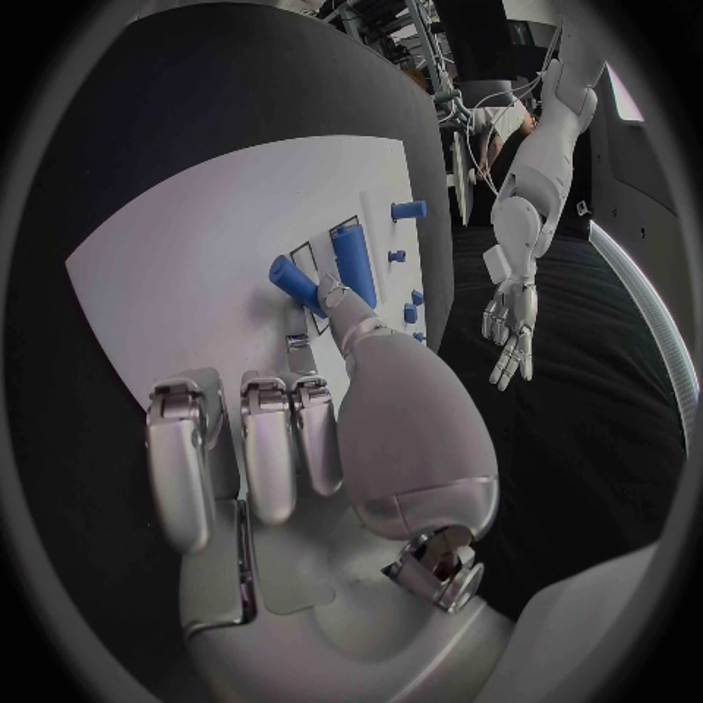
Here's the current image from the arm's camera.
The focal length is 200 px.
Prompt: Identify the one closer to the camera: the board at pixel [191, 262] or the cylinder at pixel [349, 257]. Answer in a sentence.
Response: The nearer one is the board.

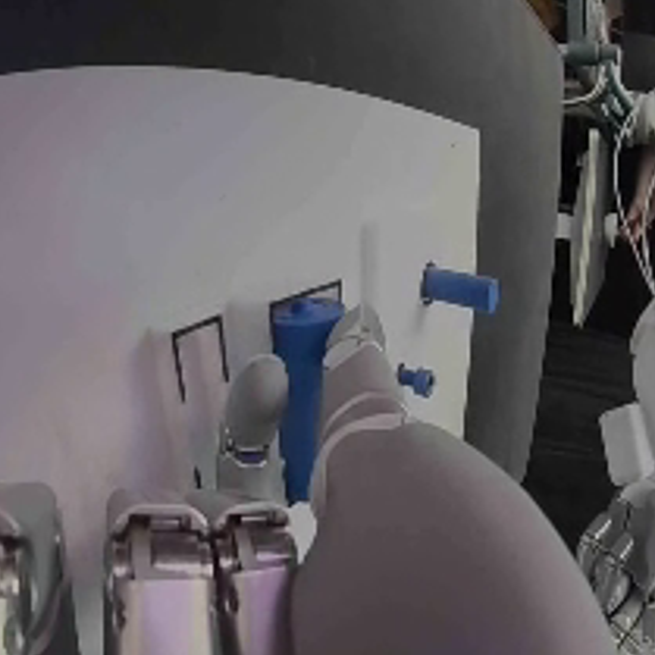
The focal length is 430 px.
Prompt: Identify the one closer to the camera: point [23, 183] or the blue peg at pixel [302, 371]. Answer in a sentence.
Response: The nearer one is point [23, 183].

